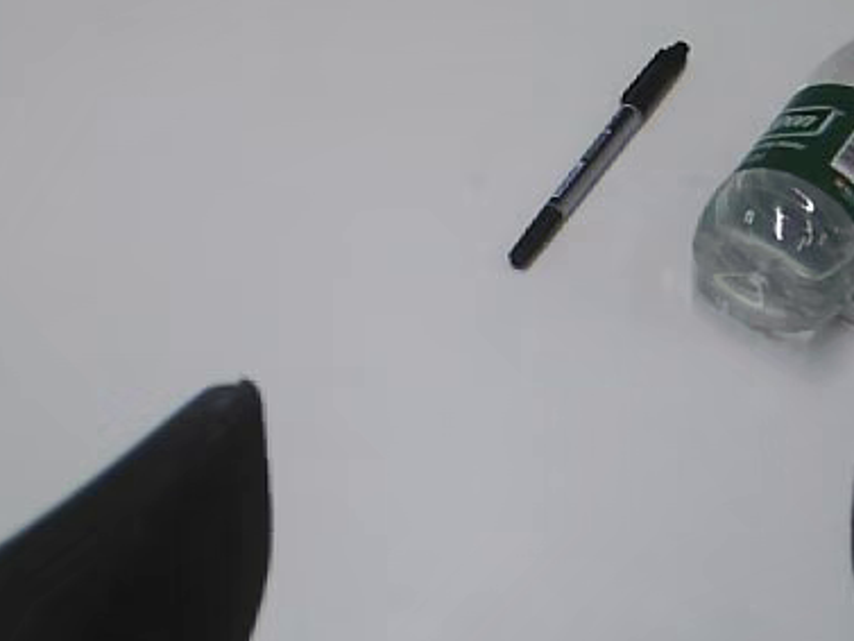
- Moving sideways at a steady speed, the bottle at pixel (825, 195) would exit the picture slowest by heading which way, left or right?
= left
- Which direction, left or right, do you sweep the bottle at pixel (825, 195) to get it farther from the gripper, as the camera sees it?
= right
